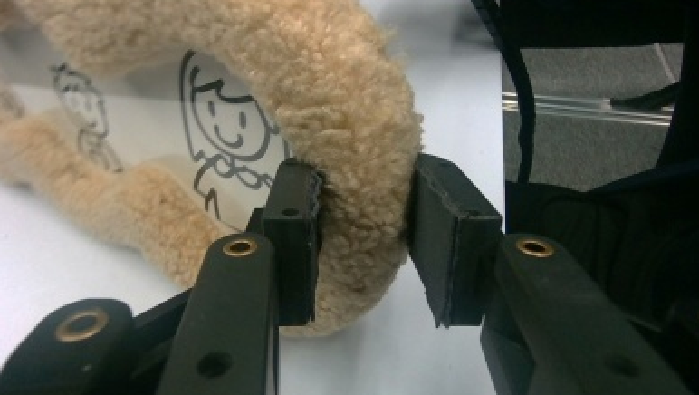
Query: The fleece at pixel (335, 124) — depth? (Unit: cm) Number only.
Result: 9.3
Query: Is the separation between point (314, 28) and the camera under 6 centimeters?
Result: No
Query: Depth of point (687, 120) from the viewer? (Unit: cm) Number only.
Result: 29.6
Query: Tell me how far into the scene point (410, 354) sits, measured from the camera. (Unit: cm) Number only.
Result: 14.5
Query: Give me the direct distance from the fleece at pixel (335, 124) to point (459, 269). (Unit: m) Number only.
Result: 0.043
